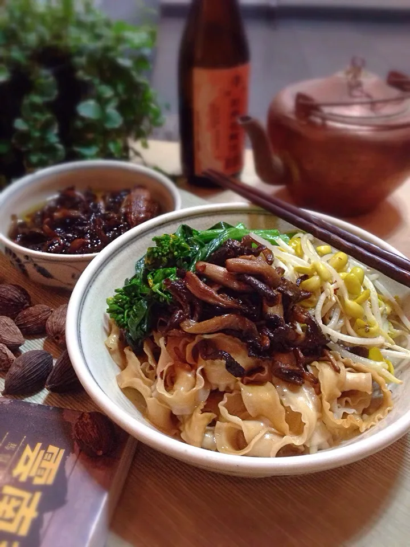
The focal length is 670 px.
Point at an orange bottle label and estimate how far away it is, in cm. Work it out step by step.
Position in the image: (219, 117)
Opposite edges: (218, 170), (222, 68)
Apparent span = √((222 - 218)² + (170 - 68)²) = 102 px
True span ≈ 8.8 cm
Distance = focal length · true span / apparent span = 670 · 8.8 / 102 = 57.8 cm
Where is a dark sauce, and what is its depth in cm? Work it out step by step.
Position in the image: (83, 220)
Opposite edges: (9, 236), (158, 203)
Apparent span = √((158 - 9)² + (236 - 203)²) = 153 px
True span ≈ 11.1 cm
Distance = focal length · true span / apparent span = 670 · 11.1 / 153 = 48.6 cm
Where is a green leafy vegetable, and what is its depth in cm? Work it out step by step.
Position in the image: (165, 266)
Opposite edges: (114, 319), (242, 224)
Apparent span = √((242 - 114)² + (319 - 224)²) = 159 px
True span ≈ 9.3 cm
Distance = focal length · true span / apparent span = 670 · 9.3 / 159 = 39.2 cm
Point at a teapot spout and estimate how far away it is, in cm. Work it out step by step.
Position in the image: (263, 152)
Opposite edges: (246, 115), (277, 184)
Apparent span = √((277 - 246)² + (184 - 115)²) = 76 px
True span ≈ 6.1 cm
Distance = focal length · true span / apparent span = 670 · 6.1 / 76 = 53.8 cm
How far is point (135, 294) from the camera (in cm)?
38.5
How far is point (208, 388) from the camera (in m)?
0.36
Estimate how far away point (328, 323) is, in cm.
38.1
